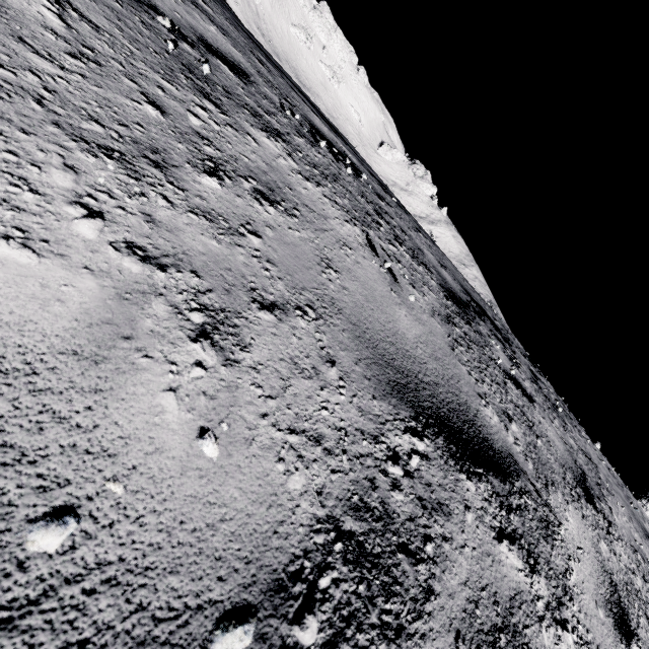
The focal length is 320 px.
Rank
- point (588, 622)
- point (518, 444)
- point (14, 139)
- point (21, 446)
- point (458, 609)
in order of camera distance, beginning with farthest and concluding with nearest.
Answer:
point (518, 444), point (588, 622), point (458, 609), point (14, 139), point (21, 446)

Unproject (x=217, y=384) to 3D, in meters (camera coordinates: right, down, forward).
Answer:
(-0.27, 0.15, 0.81)

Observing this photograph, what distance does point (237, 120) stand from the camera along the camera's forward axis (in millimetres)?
1794

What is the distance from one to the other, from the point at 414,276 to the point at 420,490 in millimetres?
1891

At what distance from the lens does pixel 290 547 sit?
73cm

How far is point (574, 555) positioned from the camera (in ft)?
5.77

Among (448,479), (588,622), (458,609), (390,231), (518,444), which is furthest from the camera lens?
(390,231)

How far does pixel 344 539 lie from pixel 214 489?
38 cm

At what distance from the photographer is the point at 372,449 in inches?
42.4

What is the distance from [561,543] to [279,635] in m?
1.82

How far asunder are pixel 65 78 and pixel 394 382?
156 centimetres

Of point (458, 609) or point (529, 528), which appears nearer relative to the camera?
point (458, 609)

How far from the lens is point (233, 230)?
1190 mm

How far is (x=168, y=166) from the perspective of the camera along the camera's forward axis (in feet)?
3.71

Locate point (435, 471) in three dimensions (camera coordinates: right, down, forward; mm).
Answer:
(432, 571, 1264)

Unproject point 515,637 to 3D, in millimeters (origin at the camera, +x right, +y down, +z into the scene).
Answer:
(647, 1058, 1098)

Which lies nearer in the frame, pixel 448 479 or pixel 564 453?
pixel 448 479

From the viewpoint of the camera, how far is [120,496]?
57 centimetres

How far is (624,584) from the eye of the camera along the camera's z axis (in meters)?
2.13

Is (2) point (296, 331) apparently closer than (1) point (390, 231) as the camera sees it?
Yes

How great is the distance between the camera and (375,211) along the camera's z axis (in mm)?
3115

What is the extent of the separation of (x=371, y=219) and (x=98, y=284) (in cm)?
235

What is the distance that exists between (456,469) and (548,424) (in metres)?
2.83
